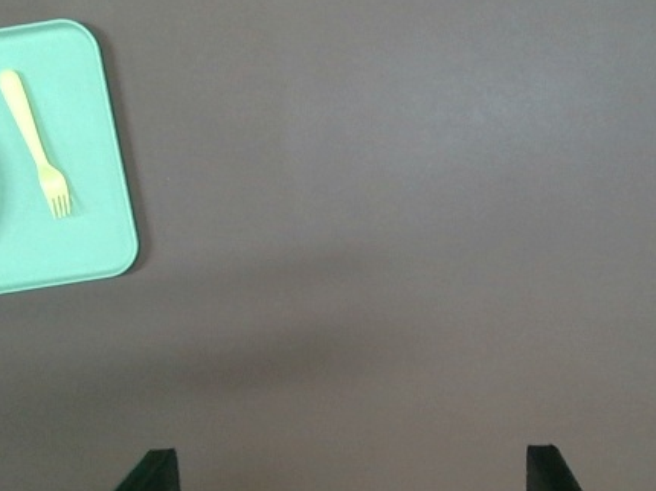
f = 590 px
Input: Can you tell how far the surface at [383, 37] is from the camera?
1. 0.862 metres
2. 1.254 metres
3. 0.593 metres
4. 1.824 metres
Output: 3
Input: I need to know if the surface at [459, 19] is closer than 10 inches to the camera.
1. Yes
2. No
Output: 2
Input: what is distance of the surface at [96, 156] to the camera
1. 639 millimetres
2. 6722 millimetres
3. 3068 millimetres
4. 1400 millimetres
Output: 1
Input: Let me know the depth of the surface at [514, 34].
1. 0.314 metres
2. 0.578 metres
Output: 2
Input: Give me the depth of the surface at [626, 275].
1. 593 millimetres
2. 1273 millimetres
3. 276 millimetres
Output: 1
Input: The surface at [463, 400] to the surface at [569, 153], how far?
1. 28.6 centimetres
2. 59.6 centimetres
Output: 1
